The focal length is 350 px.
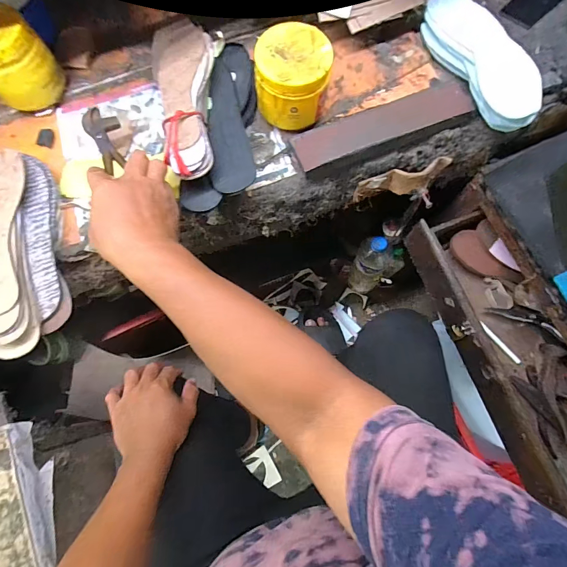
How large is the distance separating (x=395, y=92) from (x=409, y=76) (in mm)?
37

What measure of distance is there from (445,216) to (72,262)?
627mm

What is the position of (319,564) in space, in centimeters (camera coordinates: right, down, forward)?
(3.2, 25.3, 31.4)

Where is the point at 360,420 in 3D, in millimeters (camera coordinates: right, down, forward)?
(57, 101, 258)

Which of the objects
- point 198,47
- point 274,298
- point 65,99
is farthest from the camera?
point 274,298

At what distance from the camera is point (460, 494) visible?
19.6 cm

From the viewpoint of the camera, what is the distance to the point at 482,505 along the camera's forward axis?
0.619 feet

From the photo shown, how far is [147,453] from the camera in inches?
17.48

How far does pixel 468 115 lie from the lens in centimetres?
48.5

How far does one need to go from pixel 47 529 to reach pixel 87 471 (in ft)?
0.80

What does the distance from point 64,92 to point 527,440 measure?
0.86 metres

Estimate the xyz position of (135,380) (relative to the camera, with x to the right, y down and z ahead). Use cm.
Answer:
(-22.4, 14.6, 52.9)

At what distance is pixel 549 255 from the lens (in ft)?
1.68

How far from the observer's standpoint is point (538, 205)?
0.52 meters

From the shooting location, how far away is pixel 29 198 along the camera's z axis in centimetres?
45.8

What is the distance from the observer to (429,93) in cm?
49.0

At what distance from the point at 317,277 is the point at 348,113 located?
0.60 meters

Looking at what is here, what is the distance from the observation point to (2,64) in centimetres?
43.9

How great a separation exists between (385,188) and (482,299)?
0.29 m

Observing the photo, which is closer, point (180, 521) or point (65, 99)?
point (180, 521)

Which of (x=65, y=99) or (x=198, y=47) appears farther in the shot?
(x=65, y=99)

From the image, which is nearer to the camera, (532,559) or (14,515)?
(532,559)

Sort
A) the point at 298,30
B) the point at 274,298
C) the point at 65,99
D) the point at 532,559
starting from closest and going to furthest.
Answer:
the point at 532,559 → the point at 298,30 → the point at 65,99 → the point at 274,298
